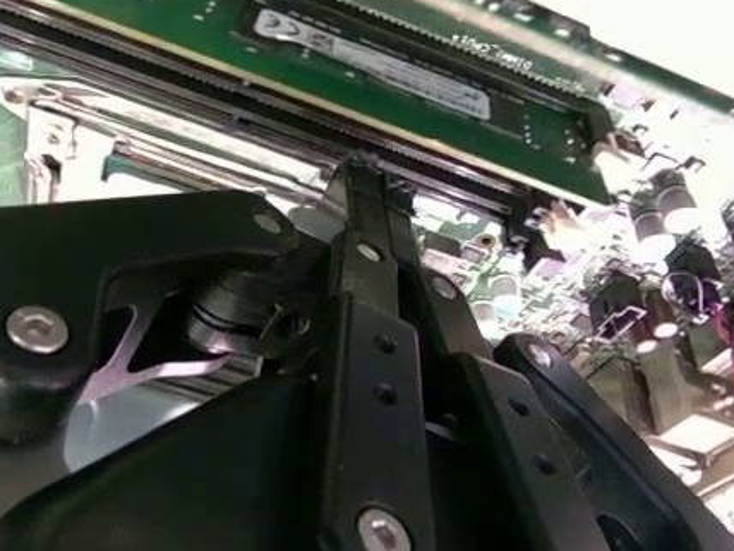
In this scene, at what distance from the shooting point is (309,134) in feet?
0.52

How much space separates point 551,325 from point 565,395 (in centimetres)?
9.9

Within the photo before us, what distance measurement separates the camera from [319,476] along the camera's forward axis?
0.222ft

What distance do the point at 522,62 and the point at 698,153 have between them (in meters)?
0.05

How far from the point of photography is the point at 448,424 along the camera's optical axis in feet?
0.32

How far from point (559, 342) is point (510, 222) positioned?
60 millimetres

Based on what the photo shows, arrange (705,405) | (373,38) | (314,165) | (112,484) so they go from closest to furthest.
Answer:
(112,484) → (373,38) → (314,165) → (705,405)

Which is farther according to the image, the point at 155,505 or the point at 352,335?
the point at 352,335

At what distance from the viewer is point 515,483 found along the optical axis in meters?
0.08

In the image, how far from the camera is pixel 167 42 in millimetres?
110

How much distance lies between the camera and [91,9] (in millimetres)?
108

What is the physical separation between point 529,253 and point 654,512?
0.08 metres

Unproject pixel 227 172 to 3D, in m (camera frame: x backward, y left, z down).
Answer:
(-0.168, 0.035, -0.026)

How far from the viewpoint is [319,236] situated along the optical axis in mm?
125

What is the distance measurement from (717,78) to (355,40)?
78mm

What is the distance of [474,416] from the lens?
0.09 m

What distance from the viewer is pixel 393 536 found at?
0.06m

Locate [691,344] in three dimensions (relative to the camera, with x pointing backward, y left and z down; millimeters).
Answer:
(-200, -91, 19)

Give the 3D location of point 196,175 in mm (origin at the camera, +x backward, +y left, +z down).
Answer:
(-168, 43, -25)

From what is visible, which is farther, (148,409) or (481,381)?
(148,409)

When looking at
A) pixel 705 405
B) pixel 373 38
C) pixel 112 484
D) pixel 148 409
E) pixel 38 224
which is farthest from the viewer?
pixel 148 409

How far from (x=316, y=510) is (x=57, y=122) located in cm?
13.2
